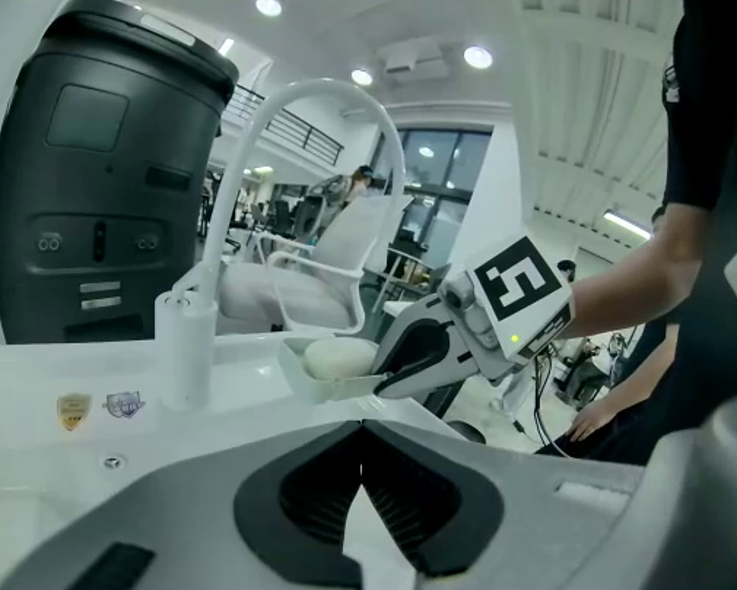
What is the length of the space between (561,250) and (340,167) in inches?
244.82

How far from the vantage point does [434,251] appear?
5076mm

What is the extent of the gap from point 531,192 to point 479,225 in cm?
140.9

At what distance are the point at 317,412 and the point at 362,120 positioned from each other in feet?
25.50

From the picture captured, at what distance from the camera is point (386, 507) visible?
0.241ft

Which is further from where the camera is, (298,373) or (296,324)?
(296,324)

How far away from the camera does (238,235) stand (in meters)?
3.76

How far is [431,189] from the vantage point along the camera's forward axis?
5.10 m

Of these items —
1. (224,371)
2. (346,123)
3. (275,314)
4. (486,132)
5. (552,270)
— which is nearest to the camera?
(552,270)

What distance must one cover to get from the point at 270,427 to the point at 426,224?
18.185 ft

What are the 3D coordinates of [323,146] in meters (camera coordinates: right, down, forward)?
(-1.309, -4.416, 5.830)

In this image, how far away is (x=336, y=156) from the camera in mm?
6337

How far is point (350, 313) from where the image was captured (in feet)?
2.67

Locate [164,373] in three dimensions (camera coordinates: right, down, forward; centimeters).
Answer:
(-18.9, 7.0, 15.1)

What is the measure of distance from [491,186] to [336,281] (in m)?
4.69

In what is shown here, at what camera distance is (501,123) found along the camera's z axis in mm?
3710

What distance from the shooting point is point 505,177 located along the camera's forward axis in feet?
12.60

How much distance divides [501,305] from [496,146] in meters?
5.53

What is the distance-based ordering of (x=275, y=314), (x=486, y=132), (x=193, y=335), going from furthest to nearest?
1. (x=486, y=132)
2. (x=275, y=314)
3. (x=193, y=335)

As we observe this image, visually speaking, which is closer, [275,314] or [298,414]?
[298,414]

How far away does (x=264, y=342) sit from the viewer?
307 millimetres

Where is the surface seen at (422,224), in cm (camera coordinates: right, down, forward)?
(133.0, -175.3, 526.3)

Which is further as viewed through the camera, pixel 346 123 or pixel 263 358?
pixel 346 123
